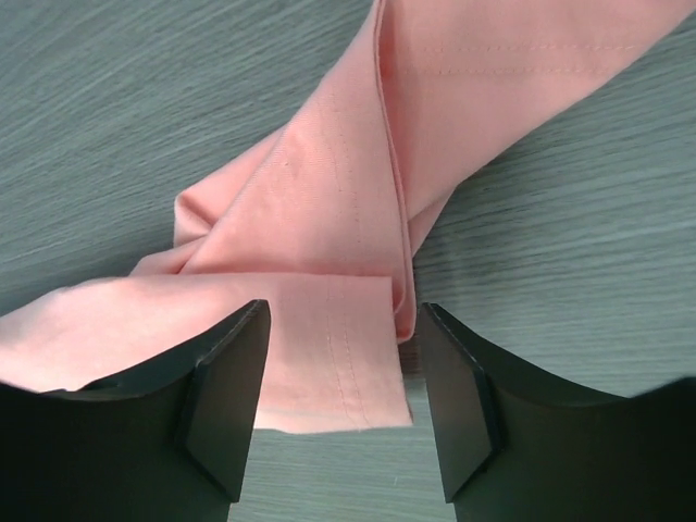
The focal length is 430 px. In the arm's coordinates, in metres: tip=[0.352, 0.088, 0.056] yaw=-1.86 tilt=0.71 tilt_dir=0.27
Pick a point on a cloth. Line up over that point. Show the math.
Cloth: pixel (312, 225)
Spot straight below the gripper: (349, 305)
Error right in the image ≈ -0.017 m
Error up in the image ≈ 0.027 m
Image right, in the arm's axes = (cos(yaw), sin(yaw)) = (cos(-1.86), sin(-1.86)) = (-0.285, -0.958)
Image up, in the arm's axes = (-sin(yaw), cos(yaw)) = (0.958, -0.285)
Move = error right * image right + error up * image up = -0.017 * (-0.285, -0.958) + 0.027 * (0.958, -0.285) = (0.031, 0.009) m
Goal = tip + move = (0.352, 0.088) + (0.031, 0.009) = (0.383, 0.097) m
Distance to move = sqrt(0.031^2 + 0.009^2) = 0.032 m
Lined up before moving (within 0.02 m)? 0.032 >= 0.02, so no
